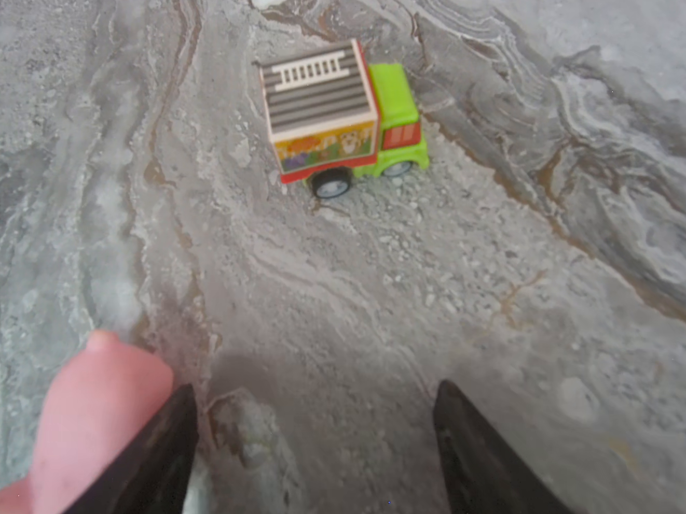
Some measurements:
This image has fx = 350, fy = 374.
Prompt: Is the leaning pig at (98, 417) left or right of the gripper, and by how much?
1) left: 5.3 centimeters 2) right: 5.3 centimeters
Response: 1)

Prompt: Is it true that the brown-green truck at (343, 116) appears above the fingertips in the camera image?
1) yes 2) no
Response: 1)

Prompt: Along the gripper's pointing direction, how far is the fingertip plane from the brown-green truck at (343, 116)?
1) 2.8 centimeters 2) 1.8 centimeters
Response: 1)

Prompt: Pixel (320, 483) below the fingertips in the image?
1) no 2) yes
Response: 2)

